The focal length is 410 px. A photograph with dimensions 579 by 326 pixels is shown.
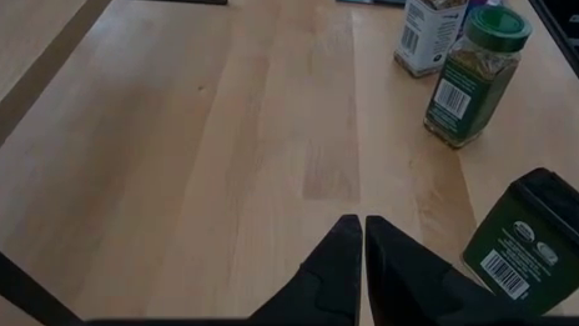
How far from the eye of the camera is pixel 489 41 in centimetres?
26.7

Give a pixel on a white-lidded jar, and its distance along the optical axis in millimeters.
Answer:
(431, 11), 351 millimeters

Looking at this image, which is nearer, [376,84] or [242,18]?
[376,84]

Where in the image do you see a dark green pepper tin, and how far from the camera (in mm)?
(543, 242), 201 mm

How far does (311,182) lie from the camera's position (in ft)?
1.021

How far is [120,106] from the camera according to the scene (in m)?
0.365

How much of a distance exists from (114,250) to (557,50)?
0.497 meters

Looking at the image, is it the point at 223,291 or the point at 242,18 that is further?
the point at 242,18

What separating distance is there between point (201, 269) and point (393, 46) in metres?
0.314

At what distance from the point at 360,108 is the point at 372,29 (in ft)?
0.467

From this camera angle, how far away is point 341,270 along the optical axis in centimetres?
7.3

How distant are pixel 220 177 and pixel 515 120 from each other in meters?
0.275

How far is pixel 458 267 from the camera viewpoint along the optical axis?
0.866 feet

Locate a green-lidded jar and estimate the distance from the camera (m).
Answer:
(473, 74), 0.286 m

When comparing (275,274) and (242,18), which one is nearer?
(275,274)

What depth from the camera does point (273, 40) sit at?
43.9 cm

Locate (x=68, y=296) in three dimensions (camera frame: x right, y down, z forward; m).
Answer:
(-0.132, 0.080, 0.253)

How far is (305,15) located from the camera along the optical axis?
47.6 centimetres

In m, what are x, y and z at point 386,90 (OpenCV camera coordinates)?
(0.094, -0.070, 0.387)

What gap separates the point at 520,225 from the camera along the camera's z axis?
8.31 inches
